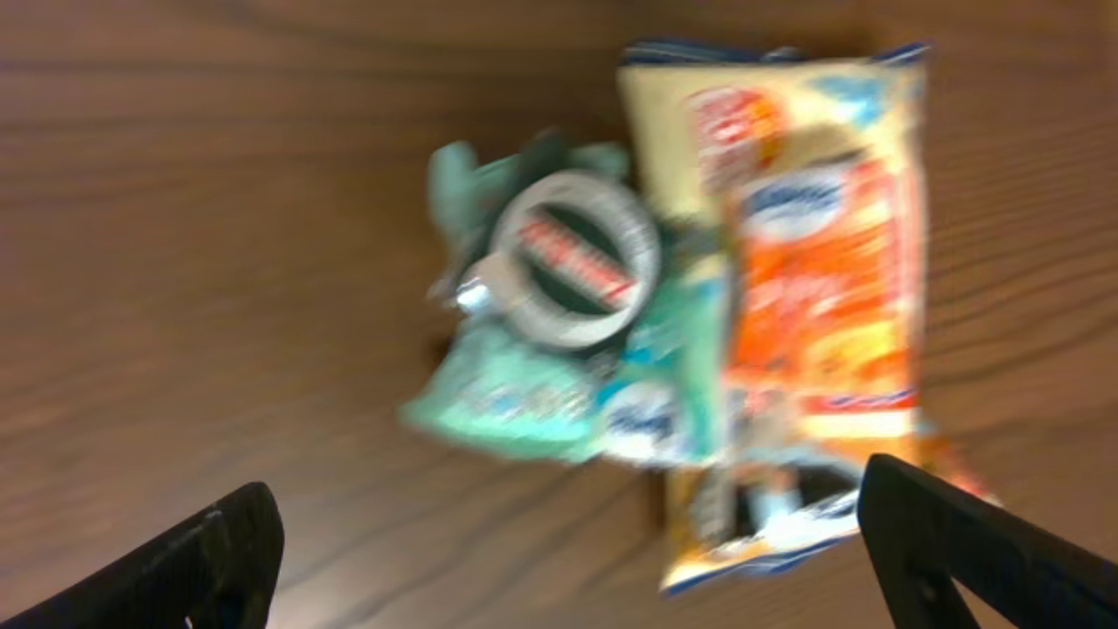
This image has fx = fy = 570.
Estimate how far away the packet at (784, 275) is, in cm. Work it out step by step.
True span ~ 19.3 cm
Endpoints: (771, 64), (803, 559)
Span in the image = sqrt((803 - 771)**2 + (559 - 64)**2) = 496 px
Distance from the camera = focal length * true span / span in the image = 570 * 19.3 / 496 = 22.2 cm
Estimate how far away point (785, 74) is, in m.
0.224
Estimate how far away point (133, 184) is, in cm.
21.5
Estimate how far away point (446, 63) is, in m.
0.243
